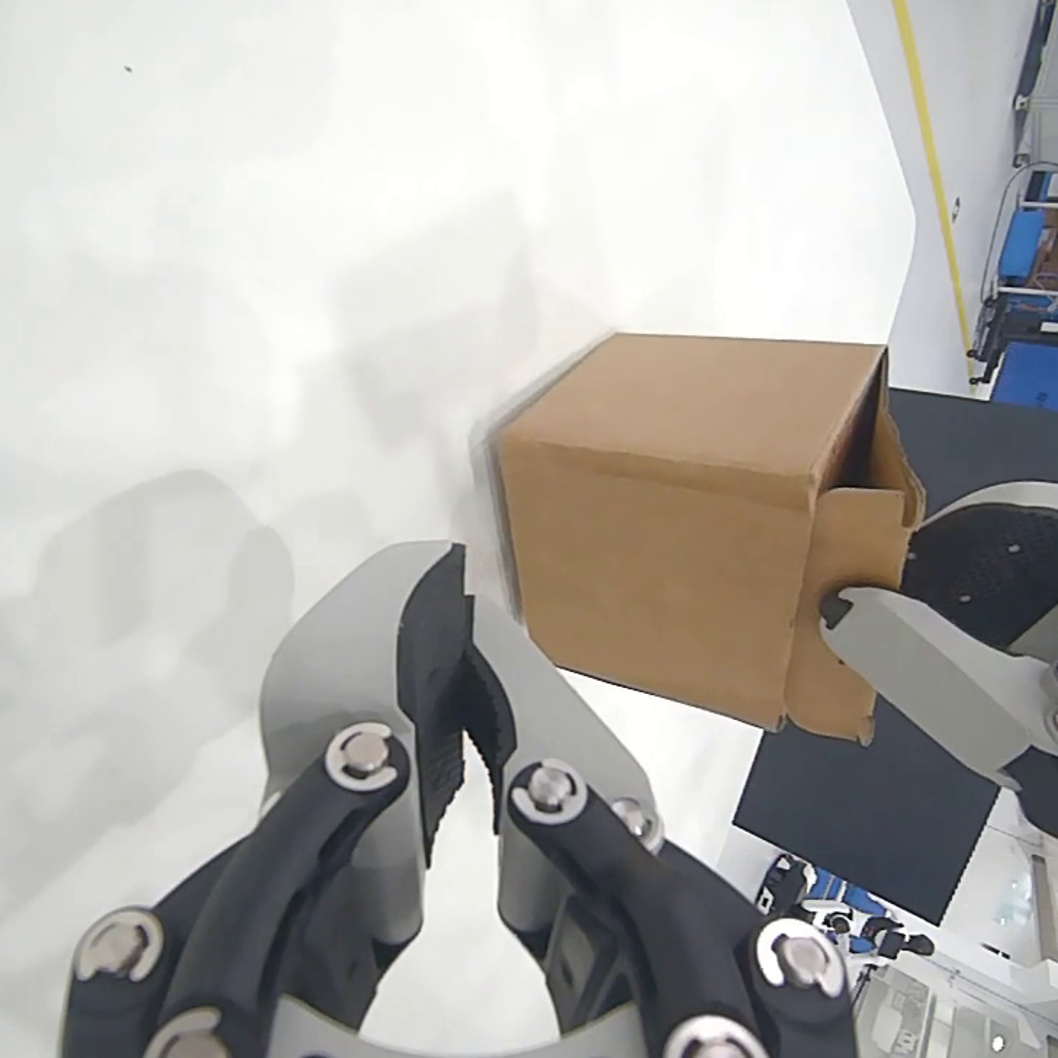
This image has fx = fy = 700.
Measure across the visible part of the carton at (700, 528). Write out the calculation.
Physical size ≈ 10.9 cm
Edge pixels: (692, 707), (709, 337)
Apparent size = √((709 - 692)² + (707 - 337)²) = 370 px
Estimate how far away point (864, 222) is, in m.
0.399
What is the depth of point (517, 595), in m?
0.231
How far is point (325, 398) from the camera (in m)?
0.151
